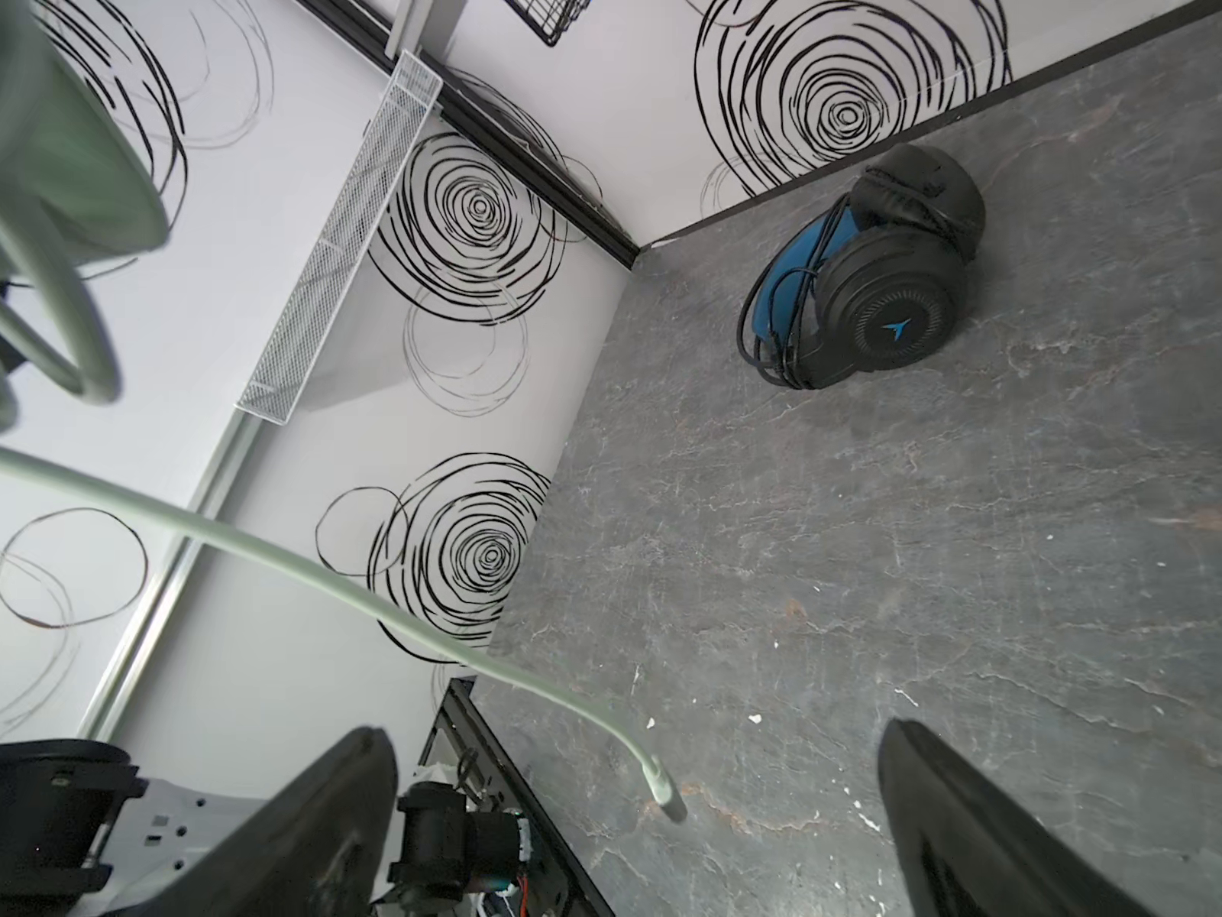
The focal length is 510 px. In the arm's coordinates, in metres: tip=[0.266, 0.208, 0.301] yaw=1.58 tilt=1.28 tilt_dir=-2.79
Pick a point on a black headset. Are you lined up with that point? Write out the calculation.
Black headset: pixel (877, 259)
Going straight down, the gripper lands at: (1076, 825)
Error right in the image ≈ 0.046 m, ignoring height (the point only appears left of the landing spot because of the viewpoint)
Error up in the image ≈ 0.289 m
Image right, in the arm's axes = (cos(yaw), sin(yaw)) = (cos(1.58), sin(1.58)) = (-0.009, 1.000)
Image up, in the arm's axes = (-sin(yaw), cos(yaw)) = (-1.000, -0.009)
Move = error right · image right + error up · image up = 0.046 · (-0.009, 1.000) + 0.289 · (-1.000, -0.009) = (-0.289, 0.043) m
Target = tip + move = (0.266, 0.208) + (-0.289, 0.043) = (-0.023, 0.251) m
Distance to move = √((-0.289)² + 0.043²) = 0.292 m
Lined up (within 0.02 m)? 0.292 ≥ 0.02, so no
